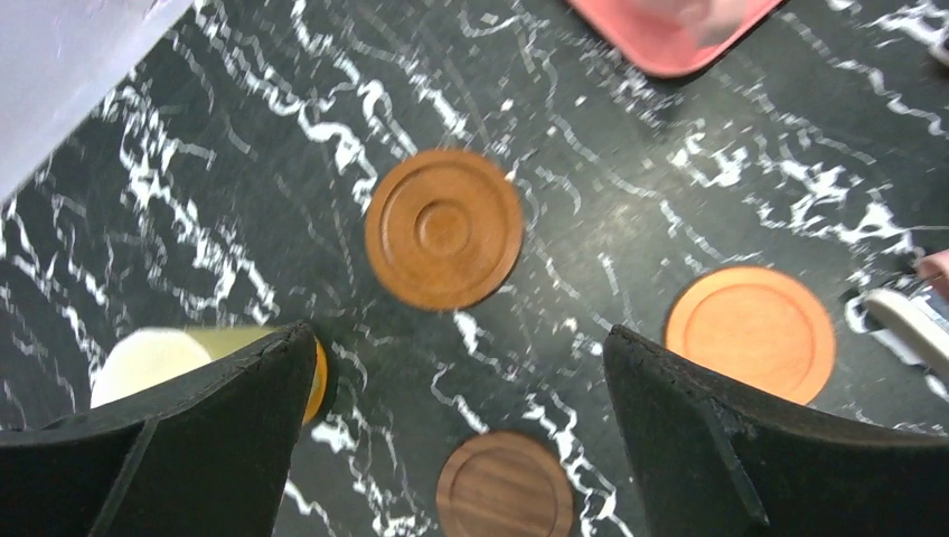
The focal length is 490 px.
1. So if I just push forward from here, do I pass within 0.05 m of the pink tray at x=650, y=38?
No.
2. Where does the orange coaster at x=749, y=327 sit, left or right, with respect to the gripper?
The orange coaster at x=749, y=327? right.
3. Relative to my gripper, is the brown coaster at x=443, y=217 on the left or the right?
Left, no doubt.
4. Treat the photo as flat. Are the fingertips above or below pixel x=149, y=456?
The fingertips appear above pixel x=149, y=456 in the photo.
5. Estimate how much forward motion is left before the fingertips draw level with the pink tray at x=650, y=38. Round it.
23 cm ahead.
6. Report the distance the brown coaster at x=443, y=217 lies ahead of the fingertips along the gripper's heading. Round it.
16 cm along the approach axis.
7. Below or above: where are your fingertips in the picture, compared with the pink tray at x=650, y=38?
The fingertips appear below the pink tray at x=650, y=38 in the picture.
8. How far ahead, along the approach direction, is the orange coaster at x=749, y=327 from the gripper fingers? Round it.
Around 7 cm forward.
